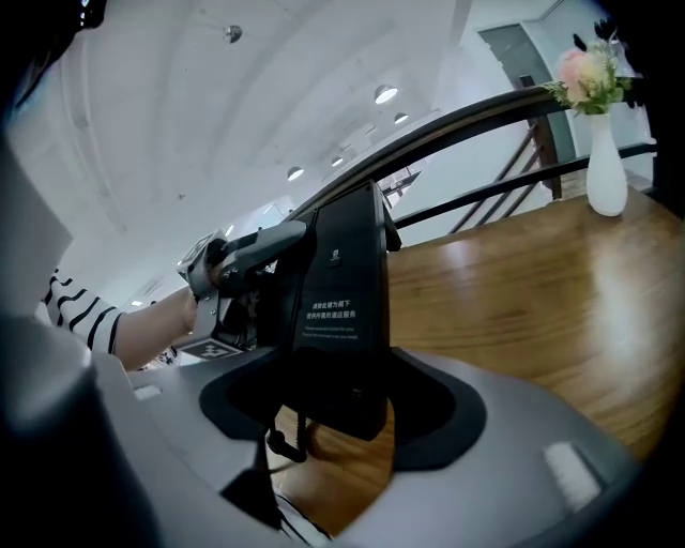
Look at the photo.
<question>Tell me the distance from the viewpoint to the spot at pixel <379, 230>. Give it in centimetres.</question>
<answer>Approx. 11.7 cm</answer>
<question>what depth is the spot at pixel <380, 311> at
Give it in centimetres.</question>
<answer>Approx. 9.9 cm</answer>
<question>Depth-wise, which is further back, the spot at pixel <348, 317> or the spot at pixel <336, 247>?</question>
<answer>The spot at pixel <336, 247></answer>
